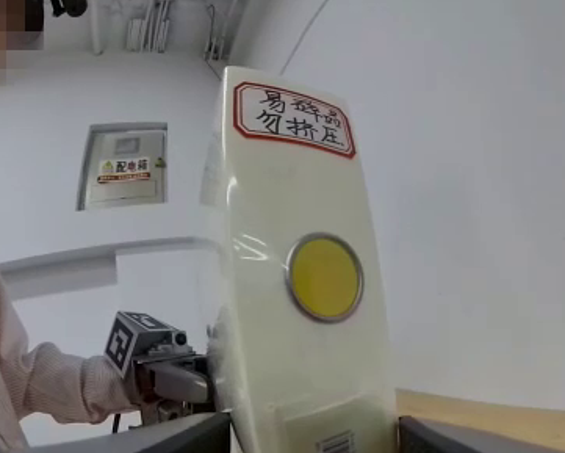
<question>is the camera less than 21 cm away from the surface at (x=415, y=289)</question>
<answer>no</answer>
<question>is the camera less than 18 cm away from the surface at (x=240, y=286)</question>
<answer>yes</answer>
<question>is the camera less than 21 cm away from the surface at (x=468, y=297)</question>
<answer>no</answer>
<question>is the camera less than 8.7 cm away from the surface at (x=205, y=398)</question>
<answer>no</answer>
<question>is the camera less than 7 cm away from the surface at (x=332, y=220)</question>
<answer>no</answer>
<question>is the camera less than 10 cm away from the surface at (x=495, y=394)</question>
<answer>no</answer>
